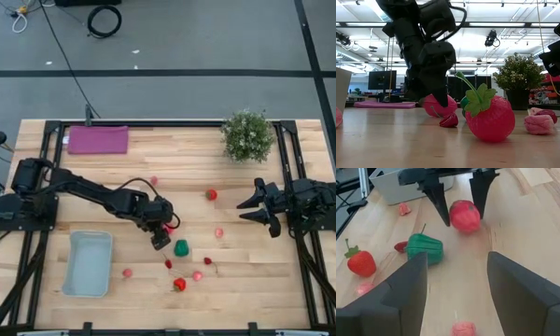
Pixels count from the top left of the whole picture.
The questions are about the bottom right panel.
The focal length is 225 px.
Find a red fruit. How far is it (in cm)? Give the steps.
Position in the image: (463, 216)
Endpoints: (464, 200), (464, 234)
Size in the image = 234 − 200 = 34 px
Actual size ≈ 5.4 cm
Depth = focal length × actual size / size in the image = 225 × 5.4 / 34 = 35.7 cm
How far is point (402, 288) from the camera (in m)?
0.068
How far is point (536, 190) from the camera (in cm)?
40.2
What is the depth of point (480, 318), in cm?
23.8
